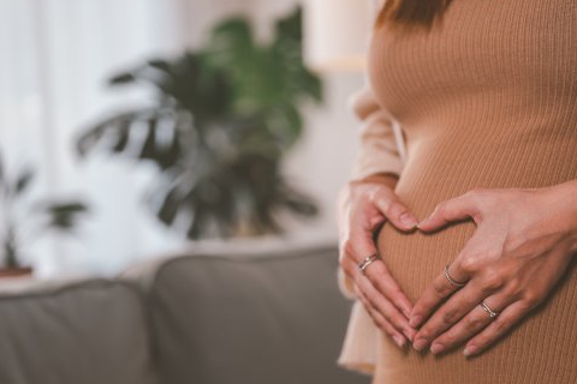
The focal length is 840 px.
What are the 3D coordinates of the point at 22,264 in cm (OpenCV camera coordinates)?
(-81, 22, 254)

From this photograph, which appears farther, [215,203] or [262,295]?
[215,203]

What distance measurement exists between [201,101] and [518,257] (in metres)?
2.27

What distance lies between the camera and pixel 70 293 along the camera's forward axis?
1269 millimetres

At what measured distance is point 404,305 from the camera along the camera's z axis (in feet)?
2.66

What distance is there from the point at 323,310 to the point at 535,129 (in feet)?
2.27

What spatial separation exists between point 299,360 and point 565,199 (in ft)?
2.32

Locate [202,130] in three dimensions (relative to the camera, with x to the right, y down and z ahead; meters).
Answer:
(-0.30, -0.22, 2.96)

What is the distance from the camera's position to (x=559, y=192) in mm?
729

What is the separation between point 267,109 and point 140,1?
83 cm

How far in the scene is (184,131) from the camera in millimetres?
3017

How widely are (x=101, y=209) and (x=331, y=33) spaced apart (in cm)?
146

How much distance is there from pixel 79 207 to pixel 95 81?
1.00 metres

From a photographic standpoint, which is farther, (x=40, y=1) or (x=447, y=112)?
(x=40, y=1)

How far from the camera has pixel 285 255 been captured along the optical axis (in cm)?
148

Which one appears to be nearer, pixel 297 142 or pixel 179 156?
pixel 179 156

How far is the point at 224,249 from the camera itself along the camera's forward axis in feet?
4.82

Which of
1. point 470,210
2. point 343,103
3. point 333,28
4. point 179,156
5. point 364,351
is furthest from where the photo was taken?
point 343,103

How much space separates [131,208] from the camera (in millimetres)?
3455

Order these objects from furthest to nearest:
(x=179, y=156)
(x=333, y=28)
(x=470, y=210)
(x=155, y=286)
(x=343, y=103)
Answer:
(x=343, y=103) → (x=179, y=156) → (x=333, y=28) → (x=155, y=286) → (x=470, y=210)

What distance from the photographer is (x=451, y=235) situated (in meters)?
0.80

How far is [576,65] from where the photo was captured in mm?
779

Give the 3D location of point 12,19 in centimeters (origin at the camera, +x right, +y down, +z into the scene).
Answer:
(-105, -65, 322)
